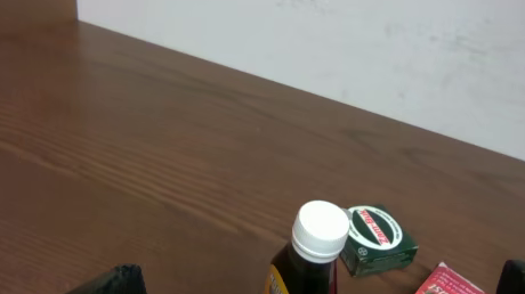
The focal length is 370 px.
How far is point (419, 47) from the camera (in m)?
0.549
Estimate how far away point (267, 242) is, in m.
0.328
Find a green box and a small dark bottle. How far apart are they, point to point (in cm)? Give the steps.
Green box: at (380, 250), depth ≈ 31.4 cm
Small dark bottle: at (299, 292), depth ≈ 20.8 cm
Gap across the image ≈ 6.5 cm
Depth gap = 31.4 - 20.8 = 10.6 cm
Straight-line distance = sqrt(gap across the image^2 + depth gap^2) = sqrt(6.5^2 + 10.6^2) = 12.4 cm
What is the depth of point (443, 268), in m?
0.299
